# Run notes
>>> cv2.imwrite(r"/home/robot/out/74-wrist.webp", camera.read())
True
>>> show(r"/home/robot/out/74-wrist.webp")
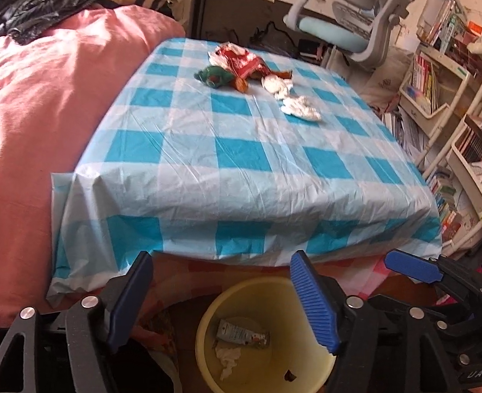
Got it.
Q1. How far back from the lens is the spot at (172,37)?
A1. 54.4 centimetres

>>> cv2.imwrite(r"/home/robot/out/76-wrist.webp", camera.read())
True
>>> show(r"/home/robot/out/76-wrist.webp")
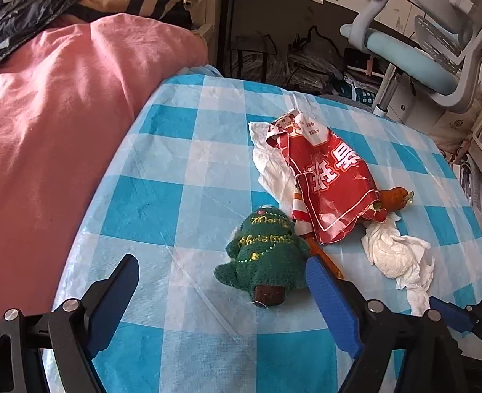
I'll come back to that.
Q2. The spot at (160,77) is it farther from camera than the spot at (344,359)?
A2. Yes

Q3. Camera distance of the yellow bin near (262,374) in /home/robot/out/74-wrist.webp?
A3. 39.4 centimetres

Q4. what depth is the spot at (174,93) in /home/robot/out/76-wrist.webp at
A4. 27.2 centimetres

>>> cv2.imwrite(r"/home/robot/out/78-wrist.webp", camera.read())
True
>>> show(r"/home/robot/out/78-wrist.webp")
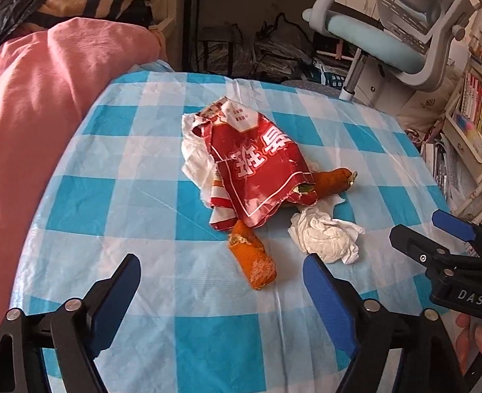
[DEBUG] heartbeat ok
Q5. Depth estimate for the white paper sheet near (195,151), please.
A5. 19.8 centimetres

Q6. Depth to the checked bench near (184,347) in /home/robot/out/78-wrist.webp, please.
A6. 12.3 centimetres

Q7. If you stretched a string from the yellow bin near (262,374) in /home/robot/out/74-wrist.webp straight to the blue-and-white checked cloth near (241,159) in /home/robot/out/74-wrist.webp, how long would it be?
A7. 44.2 centimetres

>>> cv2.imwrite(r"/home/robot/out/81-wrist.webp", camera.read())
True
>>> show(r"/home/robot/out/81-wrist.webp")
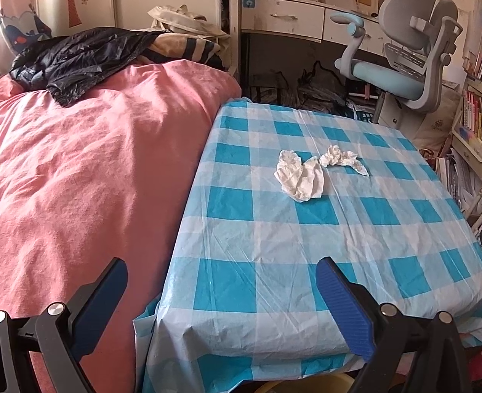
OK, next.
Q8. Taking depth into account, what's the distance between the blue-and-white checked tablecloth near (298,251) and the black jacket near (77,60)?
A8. 81.4 centimetres

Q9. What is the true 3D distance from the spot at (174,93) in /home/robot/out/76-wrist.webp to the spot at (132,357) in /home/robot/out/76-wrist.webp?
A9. 28.3 centimetres

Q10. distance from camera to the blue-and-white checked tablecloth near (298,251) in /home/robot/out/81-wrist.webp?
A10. 24.8 centimetres

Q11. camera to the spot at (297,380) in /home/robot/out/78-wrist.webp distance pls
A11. 12.0 centimetres

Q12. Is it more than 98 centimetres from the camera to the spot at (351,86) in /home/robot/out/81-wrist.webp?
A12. Yes

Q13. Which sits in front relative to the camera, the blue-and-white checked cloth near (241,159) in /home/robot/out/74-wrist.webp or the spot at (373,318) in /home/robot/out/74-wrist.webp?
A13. The spot at (373,318) in /home/robot/out/74-wrist.webp

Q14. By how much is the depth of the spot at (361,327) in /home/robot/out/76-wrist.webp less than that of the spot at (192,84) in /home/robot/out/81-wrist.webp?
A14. 45.2 centimetres

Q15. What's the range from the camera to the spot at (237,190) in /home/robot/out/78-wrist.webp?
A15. 19.2 centimetres

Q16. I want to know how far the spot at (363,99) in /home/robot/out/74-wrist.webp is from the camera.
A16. 98.2 centimetres

